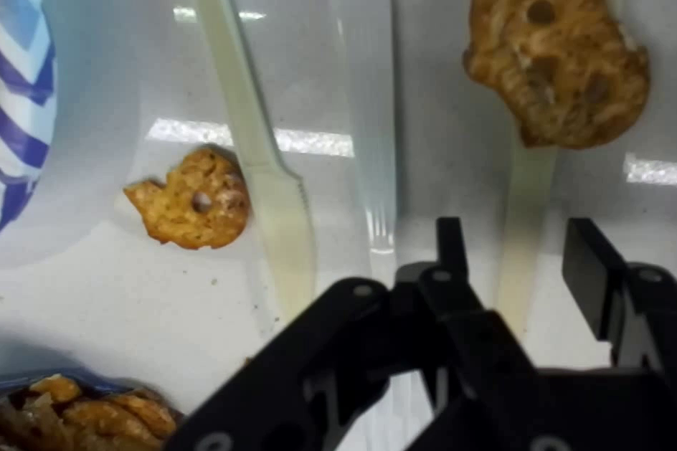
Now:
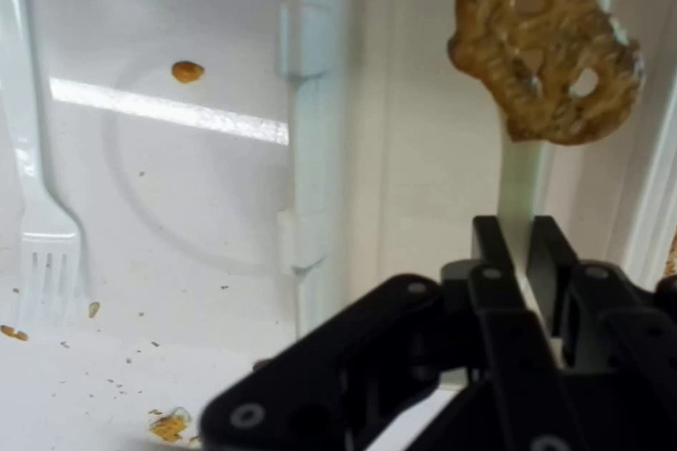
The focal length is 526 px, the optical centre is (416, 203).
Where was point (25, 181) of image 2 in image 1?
hidden
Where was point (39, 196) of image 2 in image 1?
hidden
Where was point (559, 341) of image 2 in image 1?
on the gripper
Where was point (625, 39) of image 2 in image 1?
moved
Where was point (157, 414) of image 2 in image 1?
out of view
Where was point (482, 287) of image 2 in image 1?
on the gripper
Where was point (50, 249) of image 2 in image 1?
hidden
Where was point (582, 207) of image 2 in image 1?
out of view
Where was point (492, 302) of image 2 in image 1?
on the gripper
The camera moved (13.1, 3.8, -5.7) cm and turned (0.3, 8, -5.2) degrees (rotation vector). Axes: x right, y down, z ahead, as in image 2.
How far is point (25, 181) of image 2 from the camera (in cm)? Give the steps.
In image 1: hidden, so can't triangulate
Estimated depth ≈ 23.9 cm
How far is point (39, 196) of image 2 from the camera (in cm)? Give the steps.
In image 1: hidden, so can't triangulate
Estimated depth ≈ 24.2 cm
